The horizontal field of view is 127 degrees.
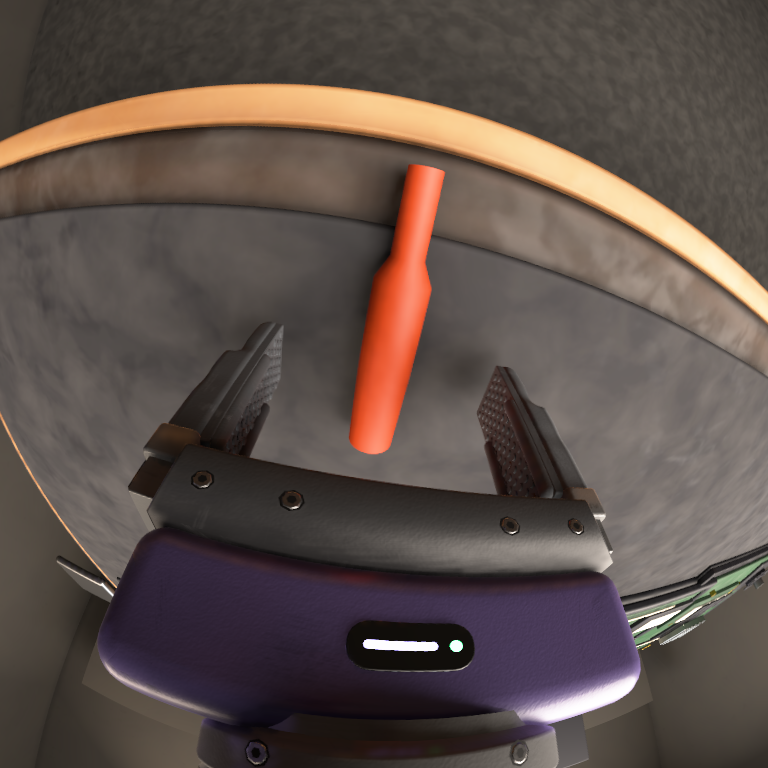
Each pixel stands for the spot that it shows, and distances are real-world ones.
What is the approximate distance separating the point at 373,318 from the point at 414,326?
0.017 meters

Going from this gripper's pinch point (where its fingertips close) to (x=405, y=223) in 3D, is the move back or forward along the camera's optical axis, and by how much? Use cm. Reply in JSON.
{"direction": "back", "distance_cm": 3.5}

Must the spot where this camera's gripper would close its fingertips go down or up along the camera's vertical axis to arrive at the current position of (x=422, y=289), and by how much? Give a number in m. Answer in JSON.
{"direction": "up", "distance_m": 0.030}

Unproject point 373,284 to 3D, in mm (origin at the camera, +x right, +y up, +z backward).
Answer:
(-4, 39, -133)

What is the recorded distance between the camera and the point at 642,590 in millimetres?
375

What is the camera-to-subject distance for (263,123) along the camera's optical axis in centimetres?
10.8

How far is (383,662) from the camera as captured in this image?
0.036m

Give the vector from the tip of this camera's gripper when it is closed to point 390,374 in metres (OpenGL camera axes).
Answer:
(0.002, -0.002, 0.009)

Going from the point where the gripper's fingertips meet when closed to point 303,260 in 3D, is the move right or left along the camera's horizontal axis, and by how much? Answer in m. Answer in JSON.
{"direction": "left", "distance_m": 0.036}

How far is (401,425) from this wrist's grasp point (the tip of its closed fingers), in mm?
44

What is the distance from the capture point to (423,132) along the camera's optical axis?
0.358ft

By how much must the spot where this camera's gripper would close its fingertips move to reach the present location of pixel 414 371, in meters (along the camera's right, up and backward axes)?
(0.014, 0.000, -0.014)

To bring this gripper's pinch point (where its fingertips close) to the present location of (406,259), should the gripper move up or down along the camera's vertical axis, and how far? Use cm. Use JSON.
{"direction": "up", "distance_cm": 4.1}

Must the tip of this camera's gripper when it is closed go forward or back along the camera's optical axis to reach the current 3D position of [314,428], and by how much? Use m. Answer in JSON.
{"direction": "forward", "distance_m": 0.035}

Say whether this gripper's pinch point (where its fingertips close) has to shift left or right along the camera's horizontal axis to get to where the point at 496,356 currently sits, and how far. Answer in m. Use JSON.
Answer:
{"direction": "right", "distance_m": 0.054}

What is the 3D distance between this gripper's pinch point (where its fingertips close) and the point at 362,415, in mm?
23

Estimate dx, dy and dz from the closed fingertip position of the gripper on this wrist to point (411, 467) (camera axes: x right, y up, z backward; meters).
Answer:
(0.015, -0.056, -0.050)

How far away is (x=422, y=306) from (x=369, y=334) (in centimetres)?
2.4

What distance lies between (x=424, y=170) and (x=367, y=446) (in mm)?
124

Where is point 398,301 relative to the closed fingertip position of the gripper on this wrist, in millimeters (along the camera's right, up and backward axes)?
(4, 25, 26)
